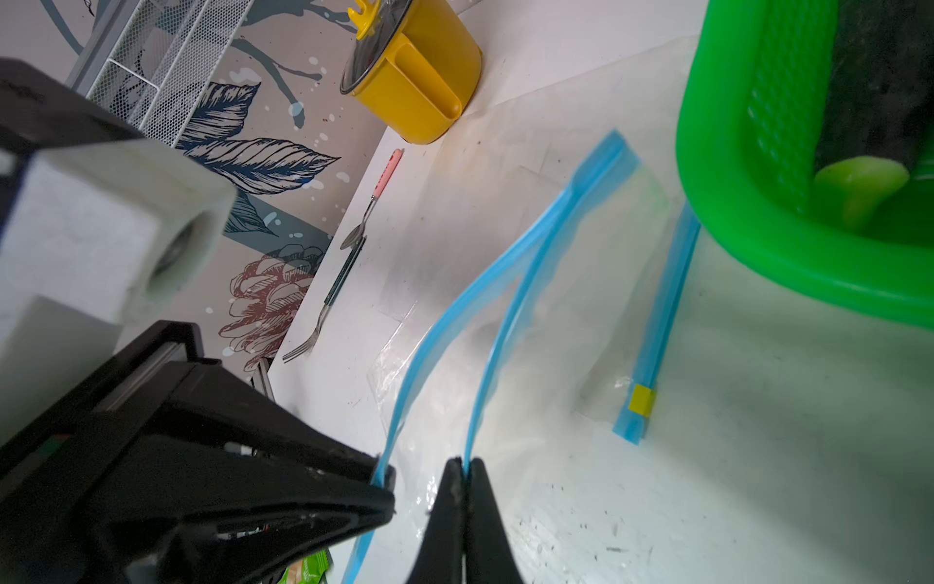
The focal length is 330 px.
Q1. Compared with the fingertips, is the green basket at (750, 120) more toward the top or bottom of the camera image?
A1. top

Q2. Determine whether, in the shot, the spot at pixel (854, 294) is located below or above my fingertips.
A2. above

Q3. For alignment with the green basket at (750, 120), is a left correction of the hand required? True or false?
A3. false

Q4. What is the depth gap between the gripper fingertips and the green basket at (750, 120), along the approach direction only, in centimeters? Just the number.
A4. 7.0

